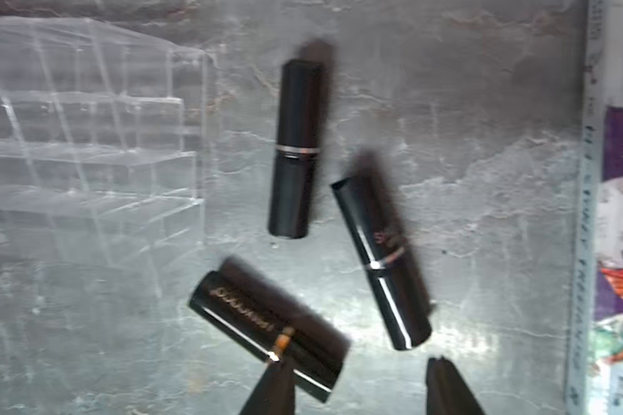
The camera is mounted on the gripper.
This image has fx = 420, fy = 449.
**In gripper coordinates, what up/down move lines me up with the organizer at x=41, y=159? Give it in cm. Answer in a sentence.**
Shift 2.5 centimeters down.

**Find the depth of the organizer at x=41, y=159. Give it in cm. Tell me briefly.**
Close to 23.7 centimeters.

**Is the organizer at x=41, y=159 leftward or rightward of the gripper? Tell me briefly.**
Hmm, left.

